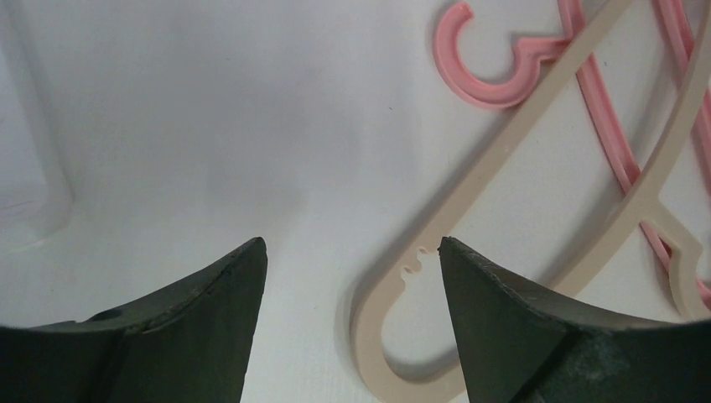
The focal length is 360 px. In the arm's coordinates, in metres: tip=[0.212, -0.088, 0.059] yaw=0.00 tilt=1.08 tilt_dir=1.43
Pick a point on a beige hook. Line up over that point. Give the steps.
Beige hook: at (366, 331)
Spot straight below the gripper: (329, 251)
Offset right in the picture ≈ 0.021 m
Offset up in the picture ≈ -0.043 m
Picture right, in the arm's axes = (cos(yaw), sin(yaw)) = (cos(0.00), sin(0.00)) = (1.000, 0.000)
Picture up, in the arm's axes = (-sin(yaw), cos(yaw)) = (0.000, 1.000)
Move = offset right · picture right + offset up · picture up = 0.021 · (1.000, 0.000) + (-0.043) · (0.000, 1.000) = (0.021, -0.043) m
Goal = tip + move = (0.212, -0.088) + (0.021, -0.043) = (0.233, -0.131) m
Distance to move = √(0.021² + (-0.043)²) = 0.048 m
Lined up to begin with (within 0.02 m)? 0.048 ≥ 0.02, so no
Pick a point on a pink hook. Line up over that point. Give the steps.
Pink hook: at (537, 50)
Spot straight below the gripper: (329, 251)
Offset right in the picture ≈ 0.151 m
Offset up in the picture ≈ 0.145 m
Picture right, in the arm's axes = (cos(yaw), sin(yaw)) = (cos(0.00), sin(0.00)) = (1.000, 0.000)
Picture up, in the arm's axes = (-sin(yaw), cos(yaw)) = (0.000, 1.000)
Move = offset right · picture right + offset up · picture up = 0.151 · (1.000, 0.000) + 0.145 · (0.000, 1.000) = (0.151, 0.145) m
Goal = tip + move = (0.212, -0.088) + (0.151, 0.145) = (0.363, 0.057) m
Distance to move = √(0.151² + 0.145²) = 0.209 m
Lined up to begin with (within 0.02 m)? 0.209 ≥ 0.02, so no
